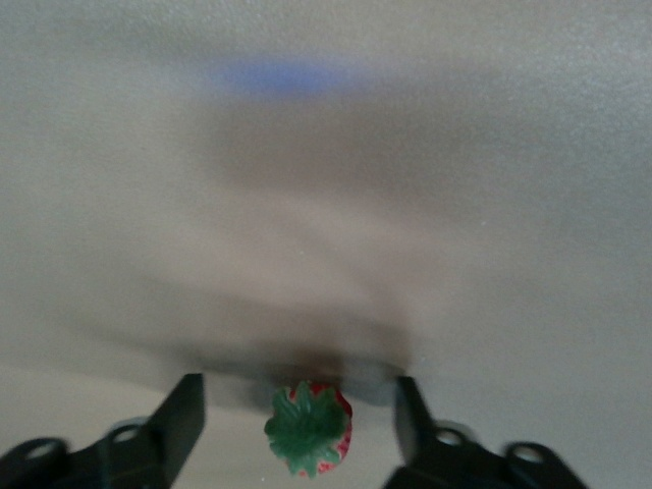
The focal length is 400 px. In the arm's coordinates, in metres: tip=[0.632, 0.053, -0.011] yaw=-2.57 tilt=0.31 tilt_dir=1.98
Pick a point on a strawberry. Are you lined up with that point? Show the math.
Strawberry: pixel (309, 427)
Going straight down, the gripper lands at: (302, 389)
Gap right in the image ≈ 0.004 m
Gap up in the image ≈ 0.007 m, after correcting for the viewing angle (in raw pixels, the point is below the landing spot)
Image right, in the arm's axes = (cos(yaw), sin(yaw)) = (cos(-2.57), sin(-2.57)) = (-0.841, -0.541)
Image up, in the arm's axes = (-sin(yaw), cos(yaw)) = (0.541, -0.841)
Move = gap right × image right + gap up × image up = 0.004 × (-0.841, -0.541) + 0.007 × (0.541, -0.841) = (0.000, -0.008) m
New position = tip + move = (0.632, 0.053) + (0.000, -0.008) = (0.632, 0.045) m
Length of the move = √(0.000² + (-0.008)²) = 0.008 m
Lined up (within 0.02 m)? 0.008 < 0.02, so yes
